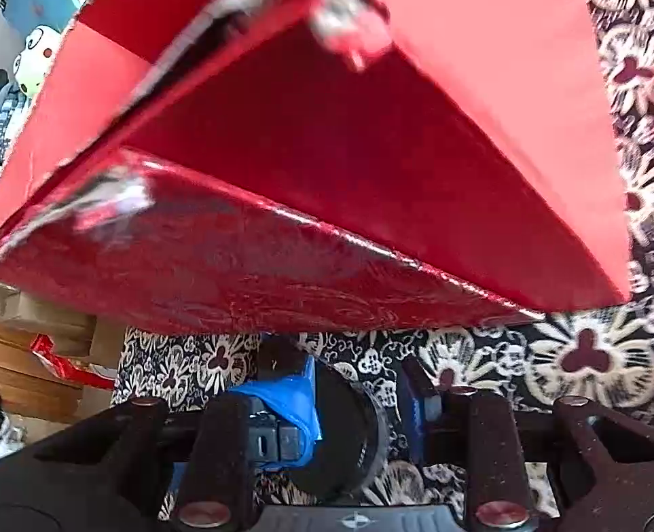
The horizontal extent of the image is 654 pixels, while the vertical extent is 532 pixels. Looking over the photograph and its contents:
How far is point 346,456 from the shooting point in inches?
6.06

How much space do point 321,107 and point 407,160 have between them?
0.02 metres

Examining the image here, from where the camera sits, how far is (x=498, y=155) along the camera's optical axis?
65 mm

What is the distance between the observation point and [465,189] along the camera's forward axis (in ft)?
0.24

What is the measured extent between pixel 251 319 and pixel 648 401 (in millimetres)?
139

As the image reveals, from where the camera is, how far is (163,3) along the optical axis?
0.27 meters

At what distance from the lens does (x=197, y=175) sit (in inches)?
3.14

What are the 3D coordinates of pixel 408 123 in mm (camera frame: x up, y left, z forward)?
(17, -10, 60)

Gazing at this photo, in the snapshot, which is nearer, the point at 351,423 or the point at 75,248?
the point at 75,248

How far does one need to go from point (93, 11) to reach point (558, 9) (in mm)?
287

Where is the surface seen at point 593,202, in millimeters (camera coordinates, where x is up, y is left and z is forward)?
(13, -58, 98)

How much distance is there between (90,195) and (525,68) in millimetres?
79

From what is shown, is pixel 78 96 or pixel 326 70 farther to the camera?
pixel 78 96

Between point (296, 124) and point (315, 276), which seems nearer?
point (296, 124)

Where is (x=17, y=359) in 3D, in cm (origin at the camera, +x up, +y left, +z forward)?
(-45.3, 145.2, 202.7)

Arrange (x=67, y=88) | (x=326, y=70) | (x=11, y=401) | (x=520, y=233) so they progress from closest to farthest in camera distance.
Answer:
(x=326, y=70) → (x=520, y=233) → (x=67, y=88) → (x=11, y=401)

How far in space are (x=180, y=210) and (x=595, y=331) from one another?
11.2 centimetres

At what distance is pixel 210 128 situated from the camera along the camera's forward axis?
0.07 m

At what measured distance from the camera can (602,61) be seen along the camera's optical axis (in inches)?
5.79

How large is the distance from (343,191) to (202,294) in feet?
0.30

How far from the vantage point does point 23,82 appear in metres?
0.70

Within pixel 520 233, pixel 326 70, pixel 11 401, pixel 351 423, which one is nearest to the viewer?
pixel 326 70

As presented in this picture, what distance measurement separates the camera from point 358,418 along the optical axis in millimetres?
154
